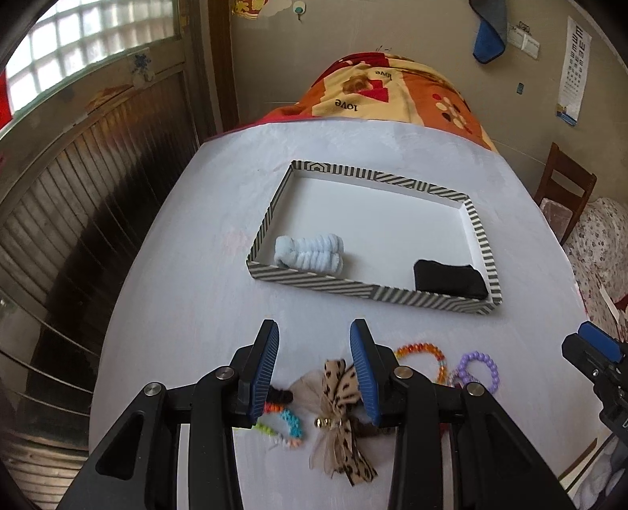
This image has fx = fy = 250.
Hey, which is nearer the camera, the pale blue scrunchie at pixel <310, 255> or the leopard bow at pixel <340, 411>?
=> Pretty sure it's the leopard bow.
How much extra distance from the camera does point <308, 213> have compared with the striped tray at pixel <355, 284>?
=> 0.110 m, approximately.
Which is nearer to us in this shot, point <367, 265> or the patterned blanket at pixel <390, 94>?
=> Point <367, 265>, I think.
